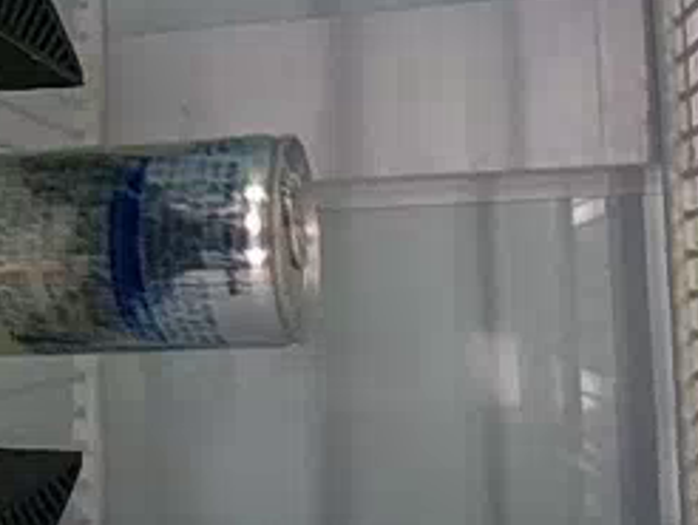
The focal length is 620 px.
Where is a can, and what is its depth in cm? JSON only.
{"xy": [95, 248], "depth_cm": 13.2}
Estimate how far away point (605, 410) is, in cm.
28.4
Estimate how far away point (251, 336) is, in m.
0.136
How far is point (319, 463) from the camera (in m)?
0.306
